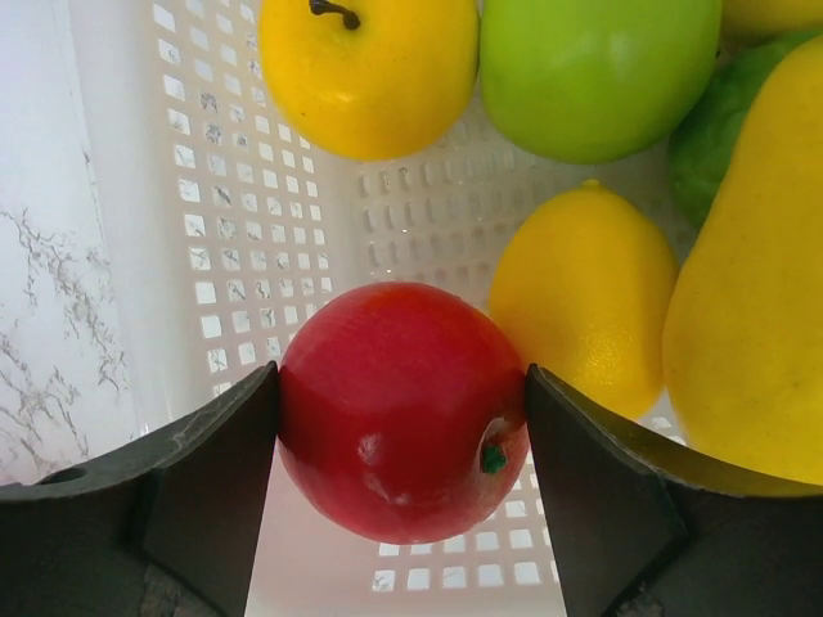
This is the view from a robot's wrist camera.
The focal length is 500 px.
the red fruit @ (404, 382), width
6.6 cm wide.

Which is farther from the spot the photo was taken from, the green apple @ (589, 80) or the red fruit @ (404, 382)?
The green apple is farther.

